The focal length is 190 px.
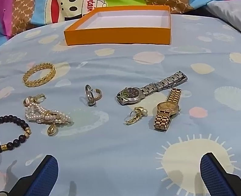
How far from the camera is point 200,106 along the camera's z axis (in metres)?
0.192

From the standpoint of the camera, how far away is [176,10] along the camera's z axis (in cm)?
53.7

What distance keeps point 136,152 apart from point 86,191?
0.177 ft

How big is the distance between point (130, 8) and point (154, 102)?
37.5 centimetres

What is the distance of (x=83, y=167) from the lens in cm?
15.1

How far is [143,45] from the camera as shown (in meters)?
0.325

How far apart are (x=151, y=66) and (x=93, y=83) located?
0.086m

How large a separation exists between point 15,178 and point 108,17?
0.462 m

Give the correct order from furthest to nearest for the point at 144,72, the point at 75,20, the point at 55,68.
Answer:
the point at 75,20, the point at 55,68, the point at 144,72

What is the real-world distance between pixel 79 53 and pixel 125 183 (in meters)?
0.251

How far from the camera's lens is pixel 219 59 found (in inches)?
10.65

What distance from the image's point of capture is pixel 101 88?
0.237 metres

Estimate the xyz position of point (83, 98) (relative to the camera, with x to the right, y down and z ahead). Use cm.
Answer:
(-4.5, 0.0, 22.6)

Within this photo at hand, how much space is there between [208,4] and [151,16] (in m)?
0.203

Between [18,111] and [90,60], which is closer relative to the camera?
[18,111]

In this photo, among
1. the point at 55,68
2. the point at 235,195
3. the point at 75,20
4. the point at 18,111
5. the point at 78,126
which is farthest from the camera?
the point at 75,20

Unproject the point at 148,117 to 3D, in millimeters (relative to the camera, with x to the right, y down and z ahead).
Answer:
(28, 20, 189)

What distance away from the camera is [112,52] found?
314mm

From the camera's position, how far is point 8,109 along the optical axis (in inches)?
8.92

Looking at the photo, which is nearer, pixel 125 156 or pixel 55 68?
pixel 125 156

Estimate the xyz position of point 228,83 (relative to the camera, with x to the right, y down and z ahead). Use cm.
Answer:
(14.1, -2.0, 21.8)

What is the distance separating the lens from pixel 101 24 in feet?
1.468

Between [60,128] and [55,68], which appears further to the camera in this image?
[55,68]
